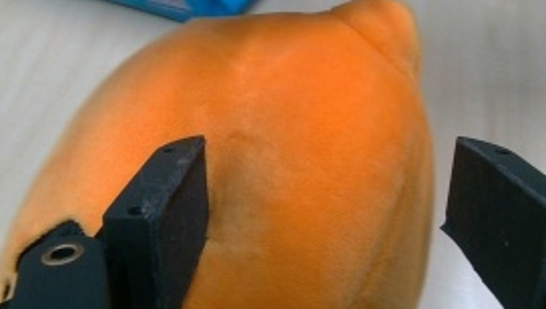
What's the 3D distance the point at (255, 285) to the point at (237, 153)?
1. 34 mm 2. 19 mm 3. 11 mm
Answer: 1. 34 mm
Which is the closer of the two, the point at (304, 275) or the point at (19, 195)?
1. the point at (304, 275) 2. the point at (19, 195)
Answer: 1. the point at (304, 275)
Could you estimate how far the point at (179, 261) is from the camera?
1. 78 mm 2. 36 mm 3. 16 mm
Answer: 1. 78 mm
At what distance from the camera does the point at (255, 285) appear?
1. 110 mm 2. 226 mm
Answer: 1. 110 mm
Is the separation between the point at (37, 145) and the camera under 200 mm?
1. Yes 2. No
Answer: 2. No
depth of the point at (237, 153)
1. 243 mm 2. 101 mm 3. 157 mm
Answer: 2. 101 mm
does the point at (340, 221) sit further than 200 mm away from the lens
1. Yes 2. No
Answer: 2. No
